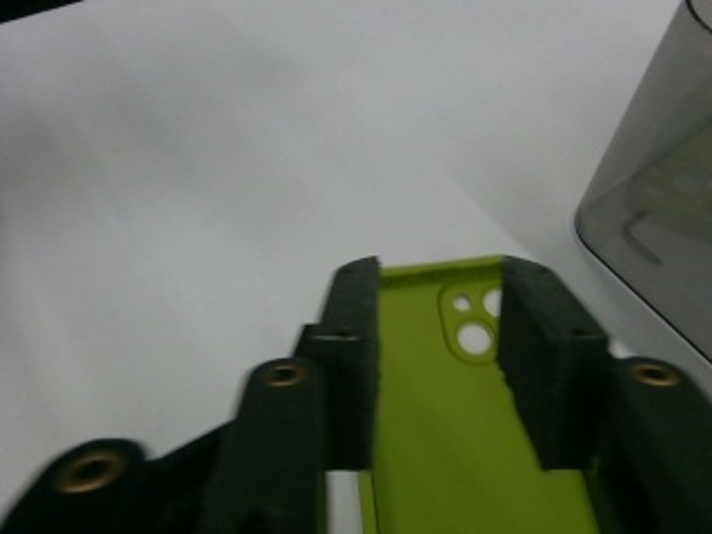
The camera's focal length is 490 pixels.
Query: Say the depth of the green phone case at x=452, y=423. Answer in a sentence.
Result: I'd estimate 163mm.
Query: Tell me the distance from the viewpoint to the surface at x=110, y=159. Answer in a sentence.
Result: I'd say 238mm.
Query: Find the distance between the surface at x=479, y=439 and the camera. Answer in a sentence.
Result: It's about 160mm away.
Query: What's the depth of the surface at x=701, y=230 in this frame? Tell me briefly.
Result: 143mm from the camera.
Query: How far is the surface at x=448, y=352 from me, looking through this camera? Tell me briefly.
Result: Maybe 176mm.
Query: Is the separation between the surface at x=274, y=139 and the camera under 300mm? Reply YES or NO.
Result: YES.
